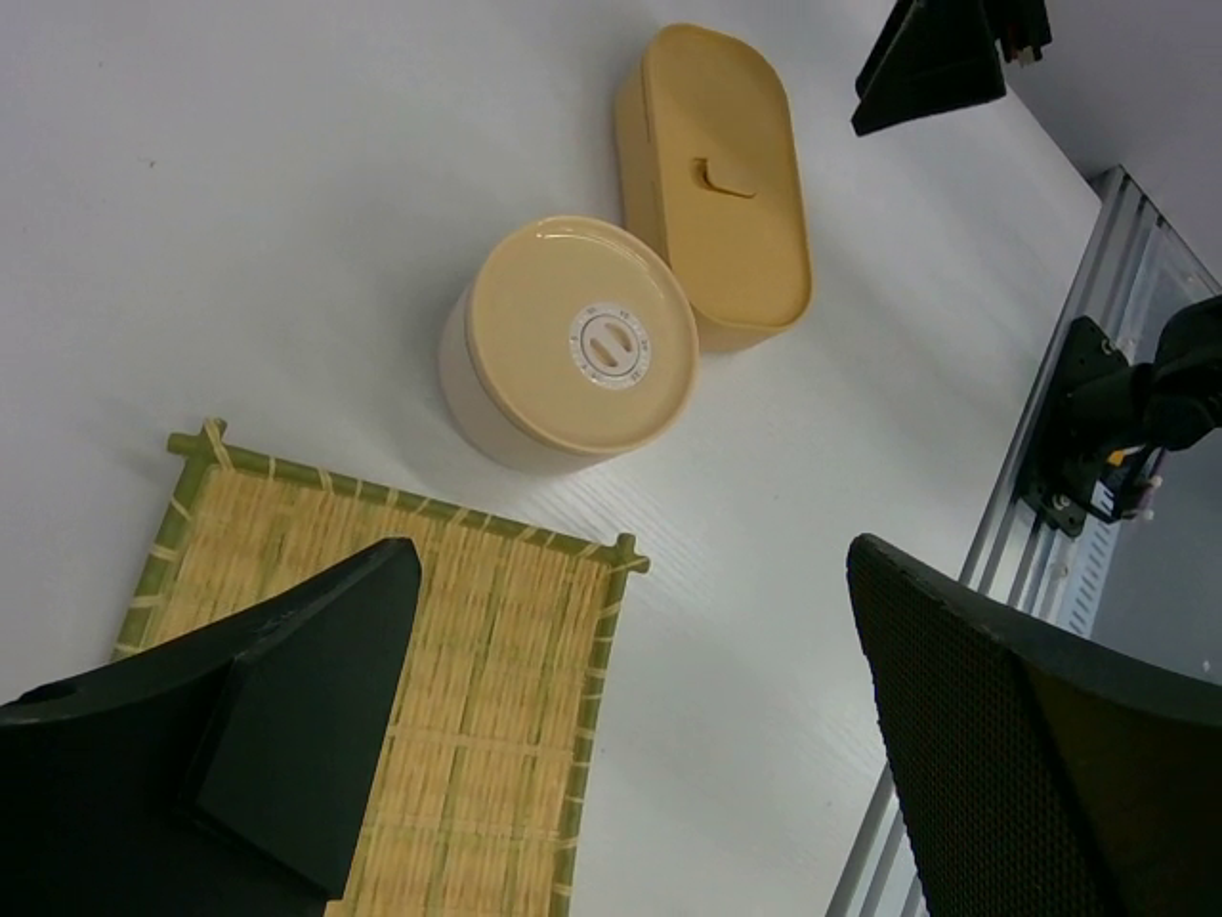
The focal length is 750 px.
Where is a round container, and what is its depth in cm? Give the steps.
Pixel: (569, 352)
Edge pixels: (442, 385), (687, 300)
Apparent span = sqrt((687 - 442)^2 + (385 - 300)^2) = 259 px
True span: about 12.8 cm
Depth = focal length * true span / apparent span = 750 * 12.8 / 259 = 37.1 cm
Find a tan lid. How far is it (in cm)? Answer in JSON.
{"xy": [715, 96], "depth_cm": 44.0}
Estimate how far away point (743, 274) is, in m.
0.42
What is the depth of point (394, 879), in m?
0.32
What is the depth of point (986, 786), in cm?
9.1
